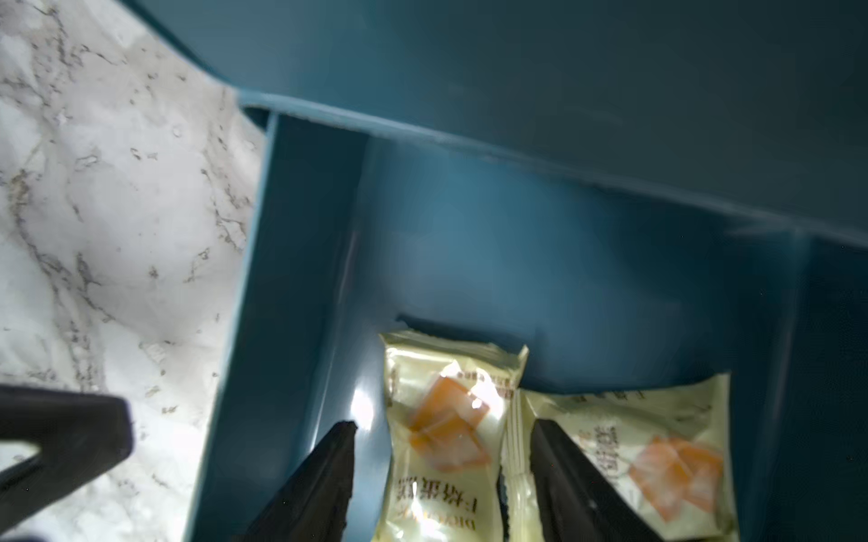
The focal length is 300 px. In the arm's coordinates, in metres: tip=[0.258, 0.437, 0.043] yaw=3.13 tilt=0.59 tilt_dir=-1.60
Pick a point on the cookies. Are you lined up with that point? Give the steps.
Cookies: pixel (446, 412)
Spot straight below the gripper: (437, 438)
Error right in the image: about 0.003 m
Error up in the image: about 0.007 m
Image right, in the arm's axes = (cos(yaw), sin(yaw)) = (cos(3.13), sin(3.13)) = (-1.000, 0.012)
Image up, in the arm's axes = (-sin(yaw), cos(yaw)) = (-0.012, -1.000)
Move = error right * image right + error up * image up = 0.003 * (-1.000, 0.012) + 0.007 * (-0.012, -1.000) = (-0.003, -0.007) m
New position = tip + move = (0.258, 0.437) + (-0.003, -0.007) = (0.255, 0.430) m
Length of the move = sqrt((-0.003)^2 + (-0.007)^2) = 0.008 m
Lined up (within 0.02 m)? 0.008 < 0.02, so yes
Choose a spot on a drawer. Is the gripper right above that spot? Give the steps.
Drawer: pixel (290, 263)
Spot straight below the gripper: (437, 438)
Error right in the image: about -0.043 m
Error up in the image: about 0.051 m
Image right, in the arm's axes = (cos(yaw), sin(yaw)) = (cos(3.13), sin(3.13)) = (-1.000, 0.012)
Image up, in the arm's axes = (-sin(yaw), cos(yaw)) = (-0.012, -1.000)
Move = error right * image right + error up * image up = -0.043 * (-1.000, 0.012) + 0.051 * (-0.012, -1.000) = (0.042, -0.052) m
New position = tip + move = (0.258, 0.437) + (0.042, -0.052) = (0.300, 0.385) m
Length of the move = sqrt(0.042^2 + (-0.052)^2) = 0.067 m
Lined up (within 0.02 m)? 0.067 >= 0.02, so no
